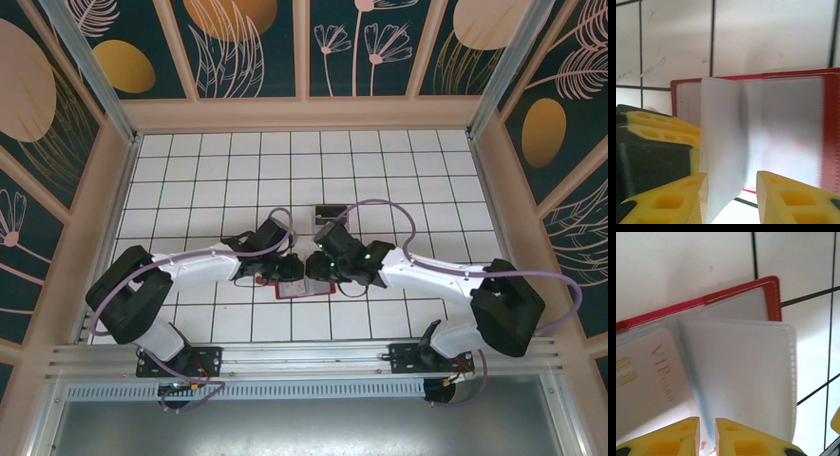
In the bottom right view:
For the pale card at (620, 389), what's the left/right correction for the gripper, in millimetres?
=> 41 millimetres left
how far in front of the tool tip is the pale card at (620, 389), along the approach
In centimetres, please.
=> 0.8 centimetres
